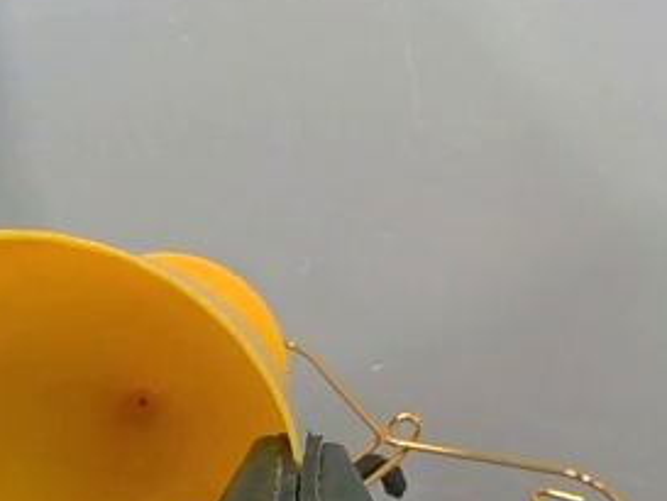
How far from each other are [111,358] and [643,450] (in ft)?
1.714

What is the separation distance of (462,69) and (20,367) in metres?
0.499

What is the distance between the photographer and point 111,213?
787 millimetres

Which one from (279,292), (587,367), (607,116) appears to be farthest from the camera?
(279,292)

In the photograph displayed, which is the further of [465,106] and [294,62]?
[294,62]

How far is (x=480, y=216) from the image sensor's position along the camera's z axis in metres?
0.638

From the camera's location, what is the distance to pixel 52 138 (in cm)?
79.9

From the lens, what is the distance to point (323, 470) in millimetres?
123

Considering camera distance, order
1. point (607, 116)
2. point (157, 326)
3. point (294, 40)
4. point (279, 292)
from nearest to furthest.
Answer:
point (157, 326) < point (607, 116) < point (294, 40) < point (279, 292)

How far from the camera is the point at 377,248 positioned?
68.0 centimetres

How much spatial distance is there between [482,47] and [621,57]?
0.280ft

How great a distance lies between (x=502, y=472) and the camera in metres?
0.673

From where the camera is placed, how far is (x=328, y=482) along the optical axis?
118 millimetres

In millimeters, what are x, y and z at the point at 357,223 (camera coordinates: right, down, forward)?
(17, -18, 683)

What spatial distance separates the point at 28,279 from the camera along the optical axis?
0.462 ft

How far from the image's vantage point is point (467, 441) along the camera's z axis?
2.233 ft

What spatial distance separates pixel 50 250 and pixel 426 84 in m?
0.525

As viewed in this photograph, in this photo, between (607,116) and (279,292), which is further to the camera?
(279,292)

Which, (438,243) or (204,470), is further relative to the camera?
(438,243)

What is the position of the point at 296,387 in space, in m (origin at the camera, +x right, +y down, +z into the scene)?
(-0.029, 0.107, 0.741)

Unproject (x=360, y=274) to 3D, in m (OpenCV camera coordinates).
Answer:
(0.019, 0.019, 0.692)

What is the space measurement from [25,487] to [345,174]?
524mm

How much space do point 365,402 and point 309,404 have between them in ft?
0.161
